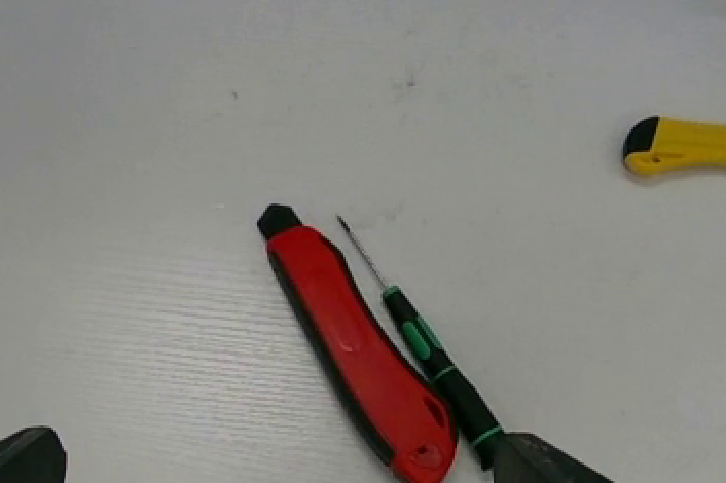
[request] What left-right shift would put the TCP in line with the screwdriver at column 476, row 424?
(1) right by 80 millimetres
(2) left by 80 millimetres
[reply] (1)
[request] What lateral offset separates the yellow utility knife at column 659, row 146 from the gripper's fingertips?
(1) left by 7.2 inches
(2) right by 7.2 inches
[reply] (2)
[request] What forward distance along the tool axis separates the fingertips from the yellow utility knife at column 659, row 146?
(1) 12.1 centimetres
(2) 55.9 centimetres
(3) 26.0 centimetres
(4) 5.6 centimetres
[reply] (3)
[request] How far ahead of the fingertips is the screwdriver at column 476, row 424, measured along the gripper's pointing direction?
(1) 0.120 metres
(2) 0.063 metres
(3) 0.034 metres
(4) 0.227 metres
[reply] (1)
